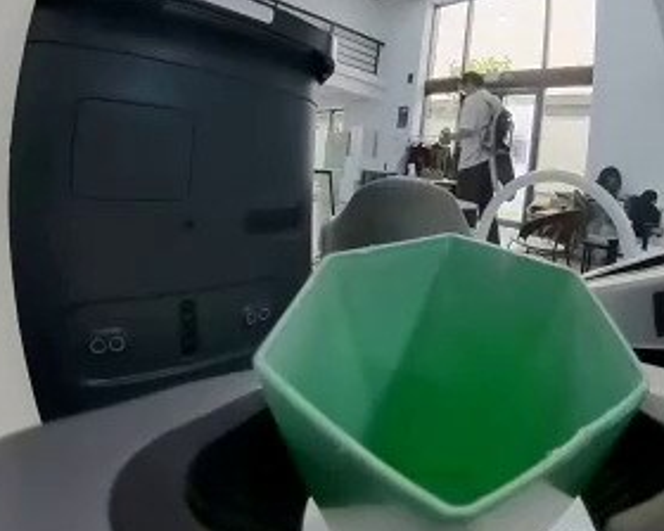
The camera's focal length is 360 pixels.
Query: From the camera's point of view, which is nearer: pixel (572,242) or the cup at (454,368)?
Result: The cup at (454,368)
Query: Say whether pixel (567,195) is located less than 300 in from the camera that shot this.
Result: Yes
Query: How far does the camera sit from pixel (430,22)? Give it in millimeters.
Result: 5430 mm
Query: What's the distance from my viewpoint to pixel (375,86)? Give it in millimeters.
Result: 6469 mm
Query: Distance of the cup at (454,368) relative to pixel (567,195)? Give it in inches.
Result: 204.5 in
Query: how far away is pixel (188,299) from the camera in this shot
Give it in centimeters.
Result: 54.1 cm
